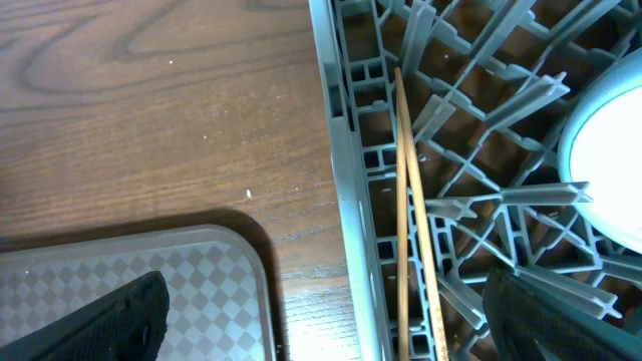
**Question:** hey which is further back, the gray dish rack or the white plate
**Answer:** The gray dish rack

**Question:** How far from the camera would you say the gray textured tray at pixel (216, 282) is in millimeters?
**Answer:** 266 millimetres

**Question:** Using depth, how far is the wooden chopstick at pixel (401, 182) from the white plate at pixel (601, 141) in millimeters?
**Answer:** 110 millimetres

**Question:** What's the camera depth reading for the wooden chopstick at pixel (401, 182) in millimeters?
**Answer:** 230 millimetres

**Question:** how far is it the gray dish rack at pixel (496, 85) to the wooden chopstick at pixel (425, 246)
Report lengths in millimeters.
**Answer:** 137 millimetres

